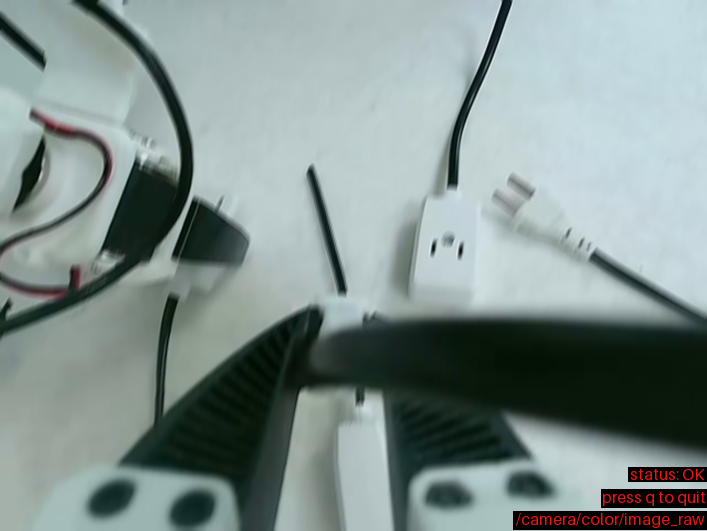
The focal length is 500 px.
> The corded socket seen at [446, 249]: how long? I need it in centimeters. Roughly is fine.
Roughly 5 cm
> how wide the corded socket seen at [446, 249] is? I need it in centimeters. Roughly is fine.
Roughly 3 cm
